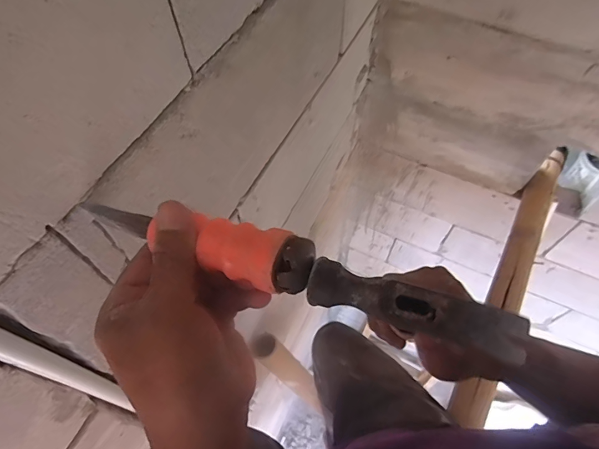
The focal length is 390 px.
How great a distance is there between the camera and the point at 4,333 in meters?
0.26

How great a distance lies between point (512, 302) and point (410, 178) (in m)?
0.43

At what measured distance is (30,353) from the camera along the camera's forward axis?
28.5cm

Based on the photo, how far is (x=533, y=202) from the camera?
34.67 inches

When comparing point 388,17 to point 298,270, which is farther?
point 388,17

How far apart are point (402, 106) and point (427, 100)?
0.06m

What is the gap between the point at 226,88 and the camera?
384 mm

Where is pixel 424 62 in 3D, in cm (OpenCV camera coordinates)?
(26.1, -33.8, 81.5)

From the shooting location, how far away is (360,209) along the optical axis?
1298 mm

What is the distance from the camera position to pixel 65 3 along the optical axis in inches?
8.15

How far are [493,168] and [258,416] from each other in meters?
1.60

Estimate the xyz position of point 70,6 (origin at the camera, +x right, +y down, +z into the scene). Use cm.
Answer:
(-12.3, -11.7, 21.0)

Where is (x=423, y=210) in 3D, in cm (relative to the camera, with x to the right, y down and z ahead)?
(37.7, -4.1, 118.8)

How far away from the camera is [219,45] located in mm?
351

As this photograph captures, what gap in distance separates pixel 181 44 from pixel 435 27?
0.61 metres

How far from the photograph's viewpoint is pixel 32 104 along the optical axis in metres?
0.21

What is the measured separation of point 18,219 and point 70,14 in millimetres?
120

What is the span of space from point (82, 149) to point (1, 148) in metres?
0.05

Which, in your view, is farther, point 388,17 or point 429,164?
point 429,164

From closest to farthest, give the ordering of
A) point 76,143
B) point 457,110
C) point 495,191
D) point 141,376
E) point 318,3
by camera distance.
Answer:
point 141,376 → point 76,143 → point 318,3 → point 457,110 → point 495,191

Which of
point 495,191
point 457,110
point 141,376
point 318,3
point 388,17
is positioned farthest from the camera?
point 495,191

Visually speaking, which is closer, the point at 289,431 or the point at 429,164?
the point at 429,164

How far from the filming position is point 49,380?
1.019 ft
